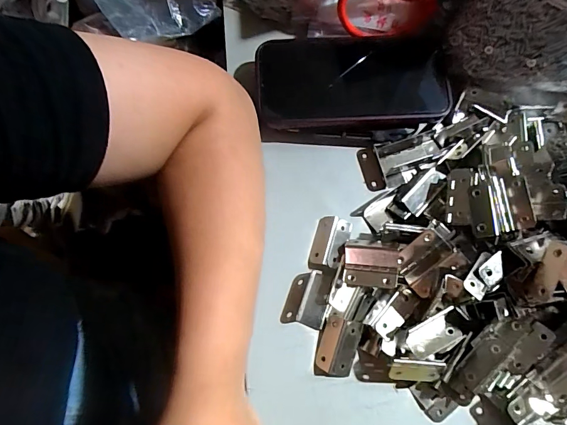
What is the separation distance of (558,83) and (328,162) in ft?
0.675

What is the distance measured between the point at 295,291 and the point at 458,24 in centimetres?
26.3

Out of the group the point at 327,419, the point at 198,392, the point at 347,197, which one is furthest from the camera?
the point at 347,197

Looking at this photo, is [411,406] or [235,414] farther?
[411,406]

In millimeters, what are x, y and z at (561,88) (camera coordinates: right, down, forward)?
(241, -108, 335)

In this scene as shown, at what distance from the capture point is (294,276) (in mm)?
311

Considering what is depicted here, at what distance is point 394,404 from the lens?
289 mm

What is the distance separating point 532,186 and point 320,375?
0.713 feet

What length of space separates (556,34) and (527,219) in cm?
13.8

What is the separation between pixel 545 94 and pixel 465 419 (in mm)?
291

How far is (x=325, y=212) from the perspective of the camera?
32.2 centimetres

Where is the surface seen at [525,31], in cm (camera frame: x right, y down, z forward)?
(18.4, -13.7, 29.2)

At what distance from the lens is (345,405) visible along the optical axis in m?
0.288

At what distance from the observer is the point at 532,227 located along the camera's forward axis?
0.287m

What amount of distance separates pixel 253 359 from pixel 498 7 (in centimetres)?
32.7

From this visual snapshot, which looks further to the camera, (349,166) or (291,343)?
(349,166)

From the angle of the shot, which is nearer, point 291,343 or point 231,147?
point 231,147

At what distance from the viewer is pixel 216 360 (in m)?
0.252

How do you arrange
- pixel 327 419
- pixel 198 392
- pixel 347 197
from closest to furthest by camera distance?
pixel 198 392 → pixel 327 419 → pixel 347 197

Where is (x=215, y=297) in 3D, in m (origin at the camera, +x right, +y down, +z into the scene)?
(-0.045, 0.057, 0.257)

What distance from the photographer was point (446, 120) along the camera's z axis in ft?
1.116

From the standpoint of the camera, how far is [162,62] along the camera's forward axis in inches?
9.69

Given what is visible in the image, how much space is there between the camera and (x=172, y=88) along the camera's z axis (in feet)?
0.812
